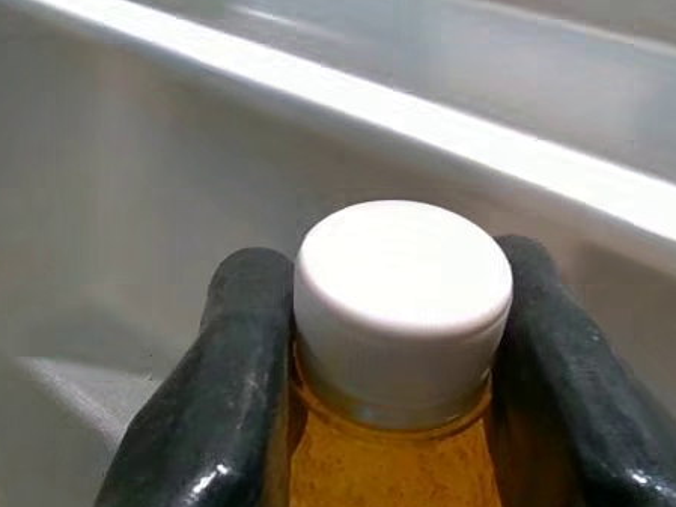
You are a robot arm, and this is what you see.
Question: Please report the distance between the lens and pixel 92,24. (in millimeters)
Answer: 226

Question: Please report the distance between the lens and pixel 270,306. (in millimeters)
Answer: 79

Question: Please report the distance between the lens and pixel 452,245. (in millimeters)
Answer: 81

